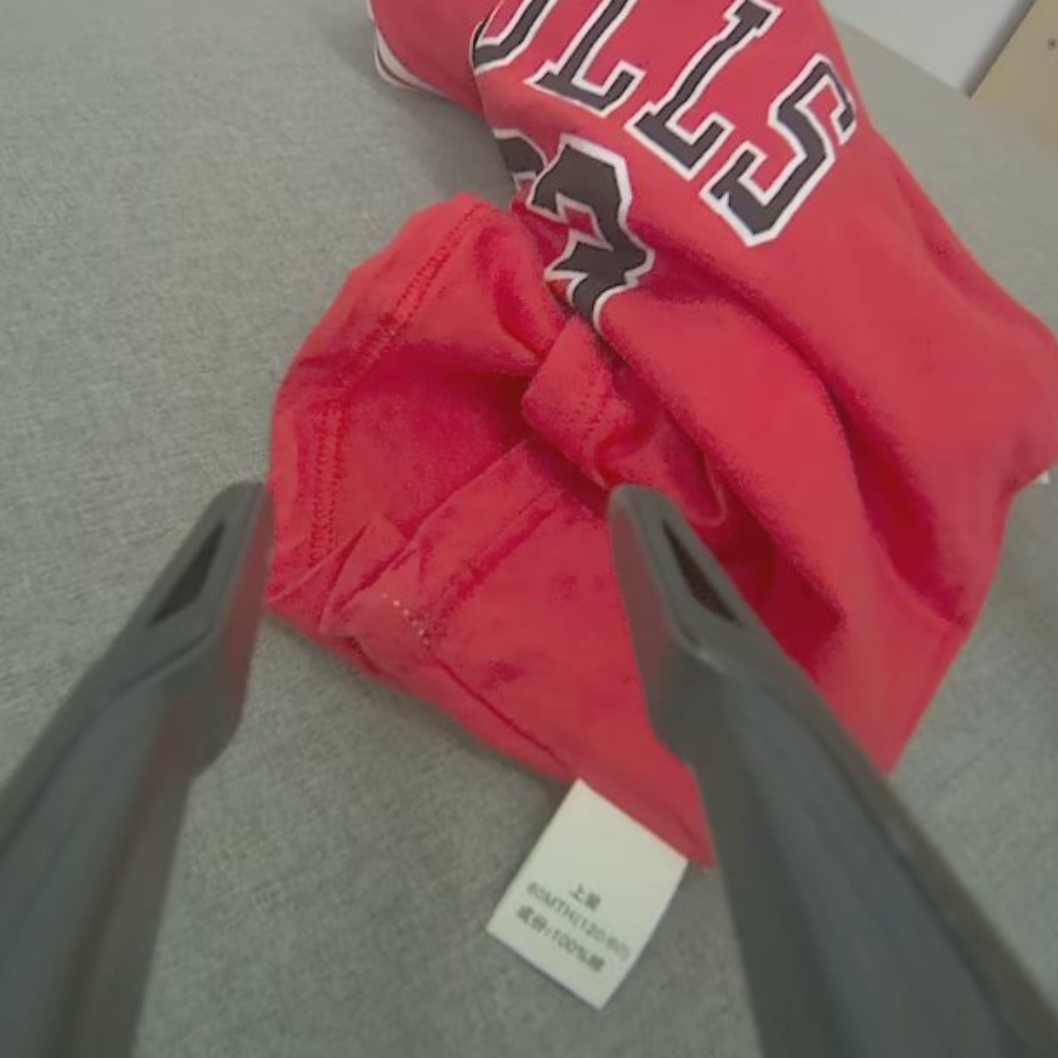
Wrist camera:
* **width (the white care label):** 1.1 inches
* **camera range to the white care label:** 6.1 inches
